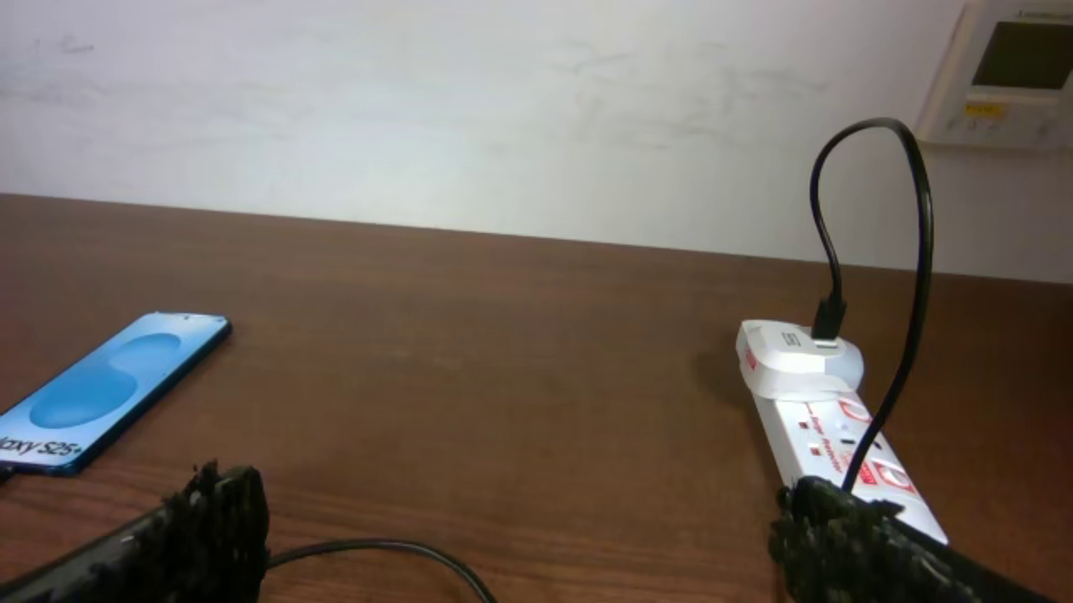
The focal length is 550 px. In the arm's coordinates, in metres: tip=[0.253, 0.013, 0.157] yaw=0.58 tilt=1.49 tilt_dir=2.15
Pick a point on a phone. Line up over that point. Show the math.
Phone: at (61, 426)
Where the gripper would land: below the picture
Offset right in the picture ≈ -0.276 m
Offset up in the picture ≈ 0.176 m
Picture right, in the arm's axes = (cos(yaw), sin(yaw)) = (cos(0.58), sin(0.58)) = (0.836, 0.548)
Picture up, in the arm's axes = (-sin(yaw), cos(yaw)) = (-0.548, 0.836)
Move = offset right · picture right + offset up · picture up = -0.276 · (0.836, 0.548) + 0.176 · (-0.548, 0.836) = (-0.327, -0.004) m
New position = tip + move = (0.253, 0.013) + (-0.327, -0.004) = (-0.074, 0.009) m
Distance to move = √((-0.327)² + (-0.004)²) = 0.327 m
Lined up already (within 0.02 m)? 0.327 ≥ 0.02, so no
